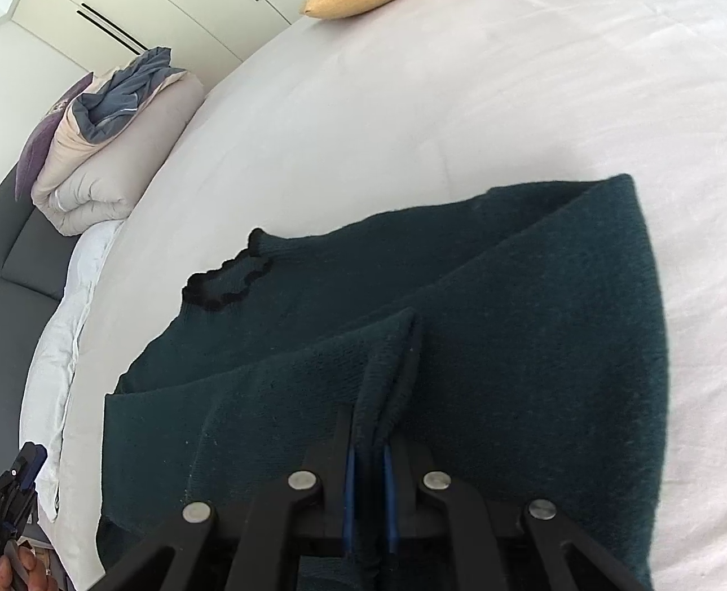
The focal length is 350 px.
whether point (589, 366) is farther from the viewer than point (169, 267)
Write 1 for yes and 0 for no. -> 0
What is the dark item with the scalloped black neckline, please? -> A dark green sweater
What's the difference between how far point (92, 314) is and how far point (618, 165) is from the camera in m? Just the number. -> 0.623
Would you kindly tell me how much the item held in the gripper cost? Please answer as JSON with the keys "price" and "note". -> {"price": null, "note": "The price can't be told from the photo."}
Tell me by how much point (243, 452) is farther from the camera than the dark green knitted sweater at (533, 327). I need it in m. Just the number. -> 0.042
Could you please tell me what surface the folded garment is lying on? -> A bed with a white sheet
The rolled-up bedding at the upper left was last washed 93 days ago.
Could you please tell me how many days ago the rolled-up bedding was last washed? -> The rolled-up bedding was last washed 93 days ago.
